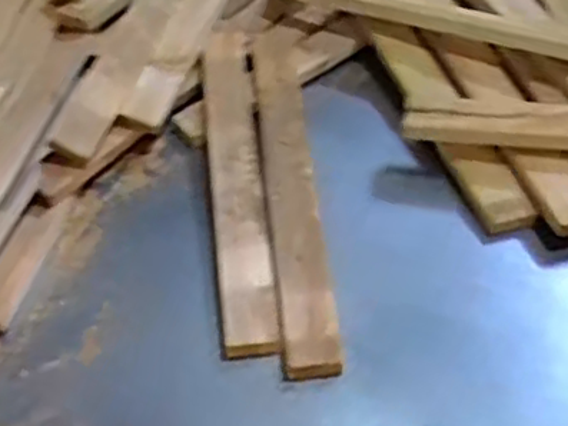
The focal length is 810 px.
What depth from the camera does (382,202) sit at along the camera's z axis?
913 millimetres

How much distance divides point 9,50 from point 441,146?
1.783 feet

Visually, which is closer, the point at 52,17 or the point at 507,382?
the point at 507,382

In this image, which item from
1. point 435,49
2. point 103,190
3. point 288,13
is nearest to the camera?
point 103,190

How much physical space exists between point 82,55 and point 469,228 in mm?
529

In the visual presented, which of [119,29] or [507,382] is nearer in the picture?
[507,382]

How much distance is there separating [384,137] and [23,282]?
45.4 centimetres

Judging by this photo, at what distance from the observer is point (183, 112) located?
101.0cm

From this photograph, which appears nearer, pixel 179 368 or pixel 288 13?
pixel 179 368

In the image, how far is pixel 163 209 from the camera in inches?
36.03

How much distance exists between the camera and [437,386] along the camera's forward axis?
0.74 metres

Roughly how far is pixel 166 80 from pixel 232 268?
0.987 ft

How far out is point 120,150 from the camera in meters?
1.01

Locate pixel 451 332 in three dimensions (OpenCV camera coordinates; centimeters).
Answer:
(16.3, 11.6, 79.3)

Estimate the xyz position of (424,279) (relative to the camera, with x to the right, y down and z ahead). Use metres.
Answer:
(0.143, 0.068, 0.831)

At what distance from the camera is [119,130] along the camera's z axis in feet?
3.27

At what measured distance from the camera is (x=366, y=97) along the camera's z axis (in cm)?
105.2

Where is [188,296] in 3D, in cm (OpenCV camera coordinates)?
(-9.8, 8.6, 82.9)

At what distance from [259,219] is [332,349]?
0.18 metres

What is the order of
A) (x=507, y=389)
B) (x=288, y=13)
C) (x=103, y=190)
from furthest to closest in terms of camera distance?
(x=288, y=13), (x=103, y=190), (x=507, y=389)

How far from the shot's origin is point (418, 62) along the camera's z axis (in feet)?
3.42

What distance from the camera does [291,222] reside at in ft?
2.78

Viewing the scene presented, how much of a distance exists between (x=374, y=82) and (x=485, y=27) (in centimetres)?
16.0
